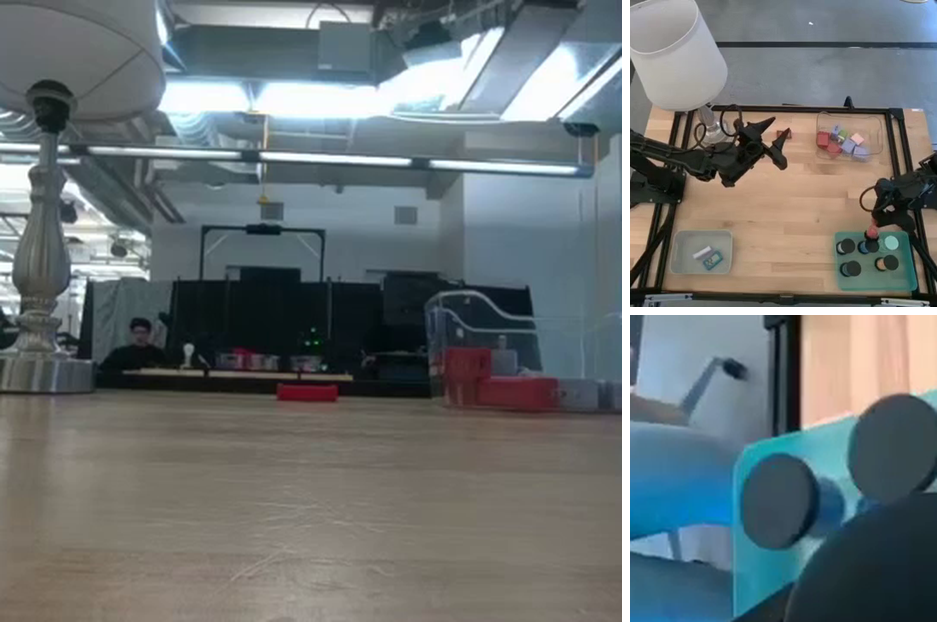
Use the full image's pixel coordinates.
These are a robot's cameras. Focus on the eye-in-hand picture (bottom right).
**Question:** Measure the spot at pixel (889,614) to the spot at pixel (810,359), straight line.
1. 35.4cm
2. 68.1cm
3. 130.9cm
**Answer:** 1

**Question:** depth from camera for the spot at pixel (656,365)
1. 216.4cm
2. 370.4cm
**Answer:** 1

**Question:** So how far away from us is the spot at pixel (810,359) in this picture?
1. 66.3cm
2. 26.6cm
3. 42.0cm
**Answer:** 3

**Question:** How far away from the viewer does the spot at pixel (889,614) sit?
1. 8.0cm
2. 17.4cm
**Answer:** 1

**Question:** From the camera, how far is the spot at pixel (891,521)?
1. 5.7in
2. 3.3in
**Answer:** 2

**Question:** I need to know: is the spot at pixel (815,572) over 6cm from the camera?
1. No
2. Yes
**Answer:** 2

